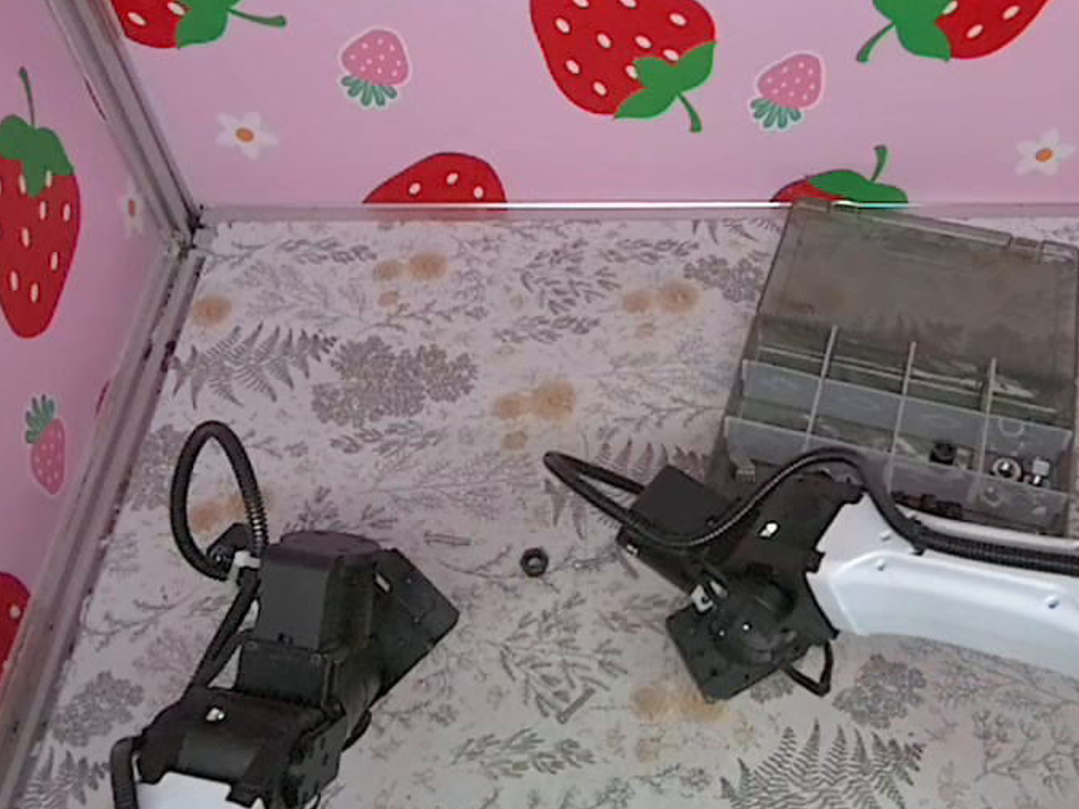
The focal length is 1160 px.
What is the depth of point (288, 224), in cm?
122.8
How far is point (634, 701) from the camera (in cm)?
90.5
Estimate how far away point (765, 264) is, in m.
1.179
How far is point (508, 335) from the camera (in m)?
1.135
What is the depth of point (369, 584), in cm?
67.4
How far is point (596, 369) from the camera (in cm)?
112.3
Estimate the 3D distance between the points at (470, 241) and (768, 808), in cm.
63.4
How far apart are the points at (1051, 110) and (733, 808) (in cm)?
74.5
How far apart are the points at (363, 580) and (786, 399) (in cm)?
48.9
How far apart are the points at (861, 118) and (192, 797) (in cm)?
87.4
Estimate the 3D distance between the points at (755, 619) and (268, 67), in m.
0.762
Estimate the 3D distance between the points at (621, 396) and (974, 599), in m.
0.569
